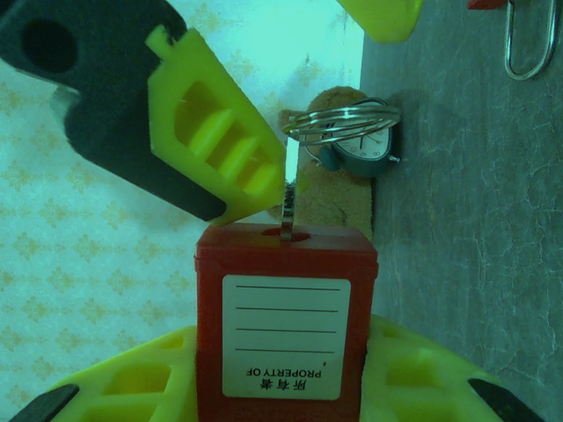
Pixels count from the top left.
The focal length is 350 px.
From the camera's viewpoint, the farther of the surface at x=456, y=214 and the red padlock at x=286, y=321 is the surface at x=456, y=214.
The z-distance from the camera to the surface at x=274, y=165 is 0.08 metres.
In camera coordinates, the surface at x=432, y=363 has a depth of 0.07 metres.
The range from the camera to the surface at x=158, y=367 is 0.07 metres.
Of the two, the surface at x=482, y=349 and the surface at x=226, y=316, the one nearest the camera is the surface at x=226, y=316.
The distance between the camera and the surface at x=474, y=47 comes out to 0.27 metres.
